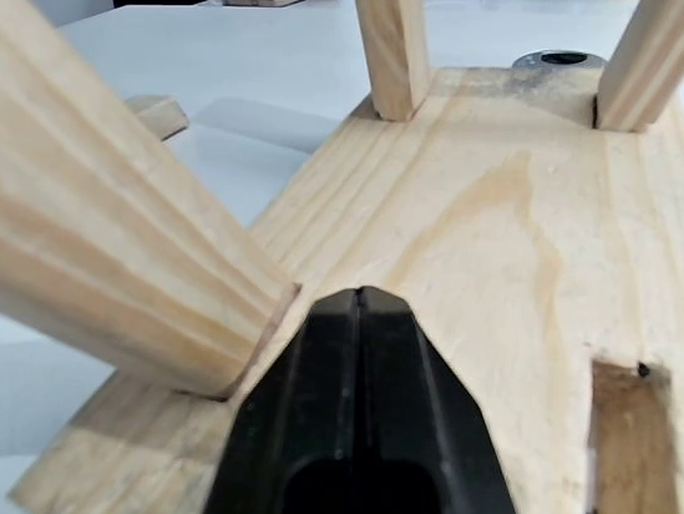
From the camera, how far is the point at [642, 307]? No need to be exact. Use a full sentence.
In camera coordinates, the point at [642, 307] has a depth of 0.09 m.
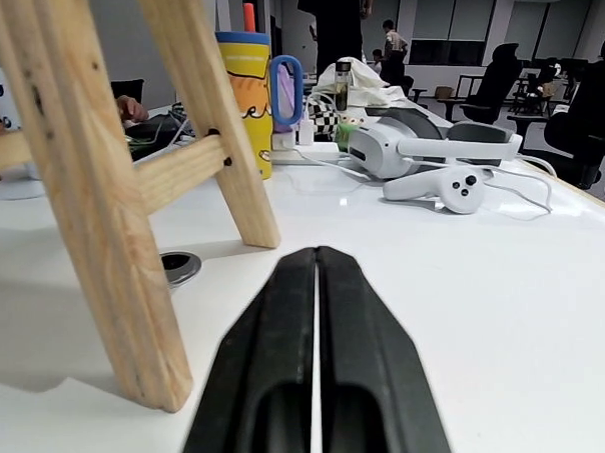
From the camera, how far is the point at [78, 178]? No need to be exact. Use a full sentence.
In camera coordinates, the point at [78, 178] has a depth of 0.13 m.
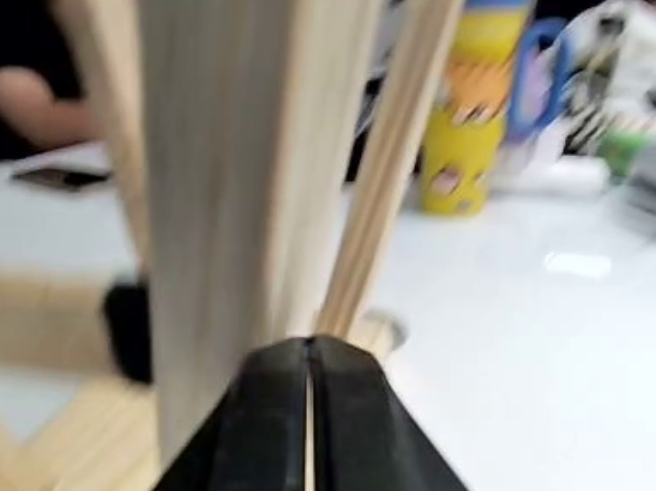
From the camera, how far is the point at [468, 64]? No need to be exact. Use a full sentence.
In camera coordinates, the point at [468, 64] has a depth of 0.52 m.
